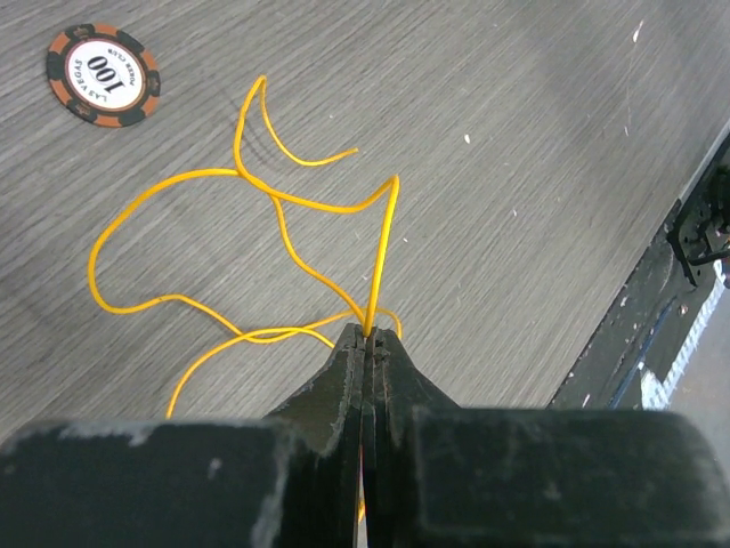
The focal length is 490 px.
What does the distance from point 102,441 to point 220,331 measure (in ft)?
0.660

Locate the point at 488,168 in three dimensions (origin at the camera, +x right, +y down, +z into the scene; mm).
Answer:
(81, -69, 318)

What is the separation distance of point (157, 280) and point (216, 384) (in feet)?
0.176

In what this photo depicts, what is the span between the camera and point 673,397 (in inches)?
17.70

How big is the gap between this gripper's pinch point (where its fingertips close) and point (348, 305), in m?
0.114

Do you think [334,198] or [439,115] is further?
[439,115]

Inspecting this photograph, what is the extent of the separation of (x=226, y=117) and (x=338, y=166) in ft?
0.199

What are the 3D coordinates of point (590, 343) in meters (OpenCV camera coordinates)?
(0.177, 0.054, 0.381)

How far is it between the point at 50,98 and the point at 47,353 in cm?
9.8

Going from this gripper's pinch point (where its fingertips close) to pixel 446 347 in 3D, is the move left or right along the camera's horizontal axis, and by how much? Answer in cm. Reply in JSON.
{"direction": "right", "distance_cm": 4.8}

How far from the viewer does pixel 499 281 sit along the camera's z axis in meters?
0.325

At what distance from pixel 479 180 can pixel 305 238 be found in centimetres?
12.9

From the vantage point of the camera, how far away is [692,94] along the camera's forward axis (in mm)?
469

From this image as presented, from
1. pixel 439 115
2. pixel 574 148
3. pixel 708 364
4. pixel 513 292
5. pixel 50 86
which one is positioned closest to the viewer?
pixel 50 86

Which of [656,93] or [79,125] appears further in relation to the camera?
[656,93]

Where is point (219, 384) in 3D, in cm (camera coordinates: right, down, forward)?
(-6.6, 5.0, 22.7)

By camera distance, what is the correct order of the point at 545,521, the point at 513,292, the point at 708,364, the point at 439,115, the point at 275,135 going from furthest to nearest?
1. the point at 708,364
2. the point at 513,292
3. the point at 439,115
4. the point at 275,135
5. the point at 545,521

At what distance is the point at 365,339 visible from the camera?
0.130 meters

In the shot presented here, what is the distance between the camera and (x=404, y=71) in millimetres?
281

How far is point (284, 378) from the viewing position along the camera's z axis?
244 mm

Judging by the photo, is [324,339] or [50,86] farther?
[324,339]

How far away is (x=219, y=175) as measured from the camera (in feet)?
0.742

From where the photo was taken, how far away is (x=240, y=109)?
0.231m

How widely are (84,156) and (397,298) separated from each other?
16.5 centimetres

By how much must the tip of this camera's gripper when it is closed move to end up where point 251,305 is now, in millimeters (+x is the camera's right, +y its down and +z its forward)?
(-55, -4, 85)

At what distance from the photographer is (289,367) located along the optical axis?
0.806 feet

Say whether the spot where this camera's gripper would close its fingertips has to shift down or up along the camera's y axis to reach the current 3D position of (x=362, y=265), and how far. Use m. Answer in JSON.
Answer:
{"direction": "up", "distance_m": 0.023}
